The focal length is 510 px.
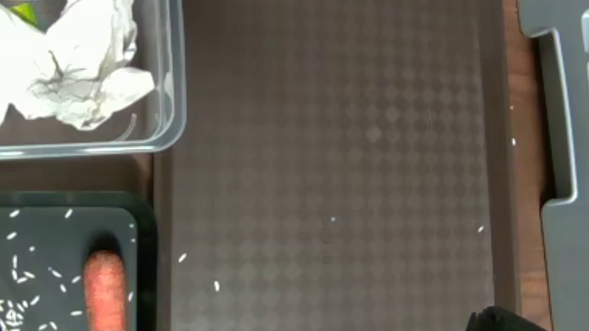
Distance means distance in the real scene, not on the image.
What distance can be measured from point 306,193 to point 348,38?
135 mm

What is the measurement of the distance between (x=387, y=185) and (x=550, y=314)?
19.5 centimetres

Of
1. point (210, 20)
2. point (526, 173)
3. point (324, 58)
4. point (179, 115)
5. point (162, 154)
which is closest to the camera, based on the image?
point (179, 115)

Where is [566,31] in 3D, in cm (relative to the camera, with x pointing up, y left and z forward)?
(11.3, -22.7, 45.4)

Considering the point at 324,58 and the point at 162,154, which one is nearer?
the point at 162,154

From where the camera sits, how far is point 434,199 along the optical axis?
0.44 metres

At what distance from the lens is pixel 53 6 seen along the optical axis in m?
0.33

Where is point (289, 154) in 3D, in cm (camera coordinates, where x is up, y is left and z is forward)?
(0.9, 0.5, 39.4)

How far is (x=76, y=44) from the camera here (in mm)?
301

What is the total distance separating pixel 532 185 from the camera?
0.48 m

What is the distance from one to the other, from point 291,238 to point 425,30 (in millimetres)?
219

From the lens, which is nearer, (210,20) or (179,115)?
(179,115)

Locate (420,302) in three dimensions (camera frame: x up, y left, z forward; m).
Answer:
(-0.111, -0.100, 0.426)

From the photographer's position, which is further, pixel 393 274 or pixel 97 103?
pixel 393 274

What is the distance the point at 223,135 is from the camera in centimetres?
37.5

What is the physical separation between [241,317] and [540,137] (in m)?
0.32

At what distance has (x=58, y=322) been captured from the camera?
0.32 metres

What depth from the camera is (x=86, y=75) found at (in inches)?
12.11

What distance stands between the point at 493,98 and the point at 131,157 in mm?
322

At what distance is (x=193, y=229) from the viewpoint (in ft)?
1.18

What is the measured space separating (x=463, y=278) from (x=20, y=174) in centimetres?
35.7

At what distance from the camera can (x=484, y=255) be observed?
17.85 inches

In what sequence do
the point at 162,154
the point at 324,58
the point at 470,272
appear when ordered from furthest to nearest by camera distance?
the point at 470,272 → the point at 324,58 → the point at 162,154
